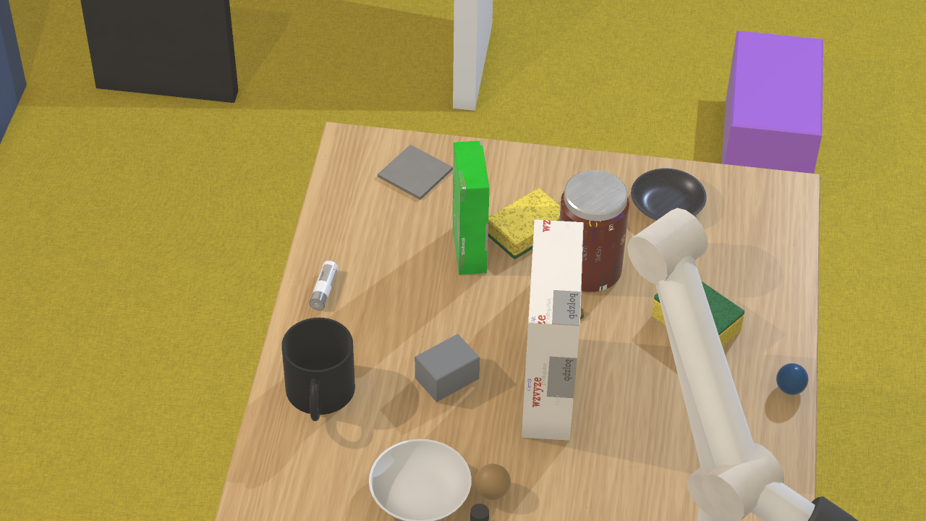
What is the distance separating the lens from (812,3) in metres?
4.278

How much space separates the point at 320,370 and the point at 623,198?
444mm

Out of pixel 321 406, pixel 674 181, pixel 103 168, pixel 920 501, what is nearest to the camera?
pixel 321 406

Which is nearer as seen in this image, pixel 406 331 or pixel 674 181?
pixel 406 331

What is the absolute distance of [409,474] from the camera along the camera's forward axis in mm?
2239

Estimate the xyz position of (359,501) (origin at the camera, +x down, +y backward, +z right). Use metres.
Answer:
(0.286, -2.217, -0.123)

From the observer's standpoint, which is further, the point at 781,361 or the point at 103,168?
the point at 103,168

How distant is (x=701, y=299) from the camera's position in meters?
1.846

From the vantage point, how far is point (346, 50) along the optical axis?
13.601 feet

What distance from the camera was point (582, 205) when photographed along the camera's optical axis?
2348 millimetres

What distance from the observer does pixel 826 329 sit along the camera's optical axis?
3.605m

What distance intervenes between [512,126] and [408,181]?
1429 mm

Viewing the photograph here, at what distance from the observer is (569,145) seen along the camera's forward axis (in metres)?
3.947

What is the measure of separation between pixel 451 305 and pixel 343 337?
187 millimetres

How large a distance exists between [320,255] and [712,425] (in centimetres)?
80.5

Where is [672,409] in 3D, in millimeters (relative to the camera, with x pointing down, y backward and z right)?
(185, -2317, 261)

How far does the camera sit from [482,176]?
236.3 centimetres
